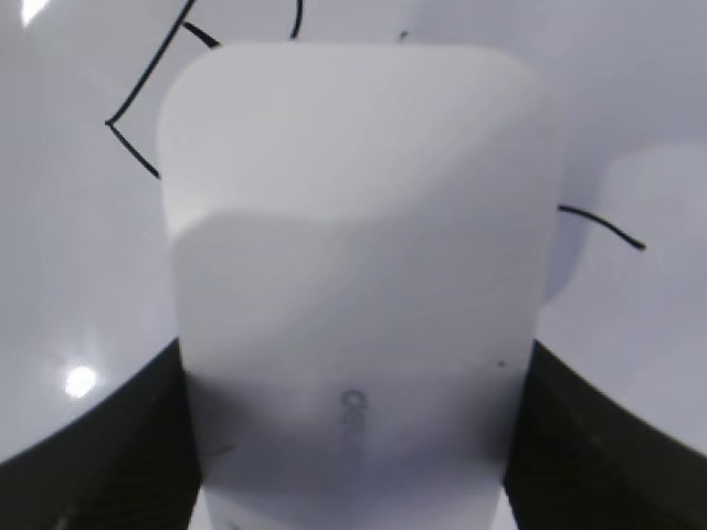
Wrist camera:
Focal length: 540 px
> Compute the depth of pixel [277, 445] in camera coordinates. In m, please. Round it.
It's 0.10 metres away.
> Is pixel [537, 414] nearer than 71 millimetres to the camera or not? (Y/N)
N
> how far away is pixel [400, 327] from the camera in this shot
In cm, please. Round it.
The depth is 9 centimetres.
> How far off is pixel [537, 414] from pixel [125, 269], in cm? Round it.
About 17 centimetres, straight-line.
